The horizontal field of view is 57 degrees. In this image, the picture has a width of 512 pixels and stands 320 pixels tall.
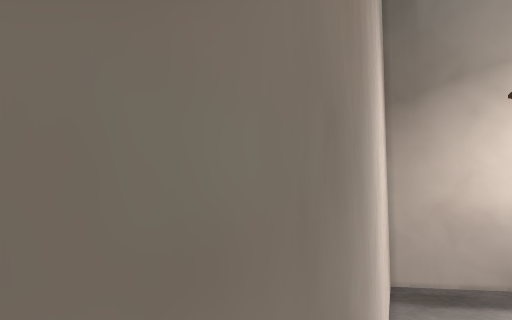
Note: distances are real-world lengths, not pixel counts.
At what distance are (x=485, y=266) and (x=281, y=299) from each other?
3701 millimetres

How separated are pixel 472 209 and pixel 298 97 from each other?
3623mm

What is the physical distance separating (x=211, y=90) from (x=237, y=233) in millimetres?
51

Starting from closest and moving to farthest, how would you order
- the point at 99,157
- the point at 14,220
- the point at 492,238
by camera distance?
the point at 14,220, the point at 99,157, the point at 492,238

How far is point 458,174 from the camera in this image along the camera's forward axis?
140.35 inches

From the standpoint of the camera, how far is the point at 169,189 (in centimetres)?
11.5

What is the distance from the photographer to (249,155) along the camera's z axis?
0.588 ft

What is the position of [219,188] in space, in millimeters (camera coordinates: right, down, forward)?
(-11, 9, 147)

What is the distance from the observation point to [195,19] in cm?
13.3

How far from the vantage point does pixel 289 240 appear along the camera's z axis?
242 millimetres

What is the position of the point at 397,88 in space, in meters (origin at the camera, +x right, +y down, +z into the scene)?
(1.116, -0.564, 3.750)

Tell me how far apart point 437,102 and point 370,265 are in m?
2.99

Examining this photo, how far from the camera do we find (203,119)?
5.38 inches

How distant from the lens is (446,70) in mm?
3660

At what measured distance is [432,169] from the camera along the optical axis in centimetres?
362.0

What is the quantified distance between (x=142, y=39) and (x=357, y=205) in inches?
24.21

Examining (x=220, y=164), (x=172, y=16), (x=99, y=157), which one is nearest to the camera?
(x=99, y=157)

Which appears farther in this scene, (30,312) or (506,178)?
(506,178)

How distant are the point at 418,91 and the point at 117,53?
386.7 cm

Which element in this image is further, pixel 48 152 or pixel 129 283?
pixel 129 283

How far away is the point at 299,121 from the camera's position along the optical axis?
278 millimetres

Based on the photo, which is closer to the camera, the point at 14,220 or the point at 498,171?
the point at 14,220

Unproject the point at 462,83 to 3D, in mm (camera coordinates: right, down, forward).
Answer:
(1571, -582, 3619)
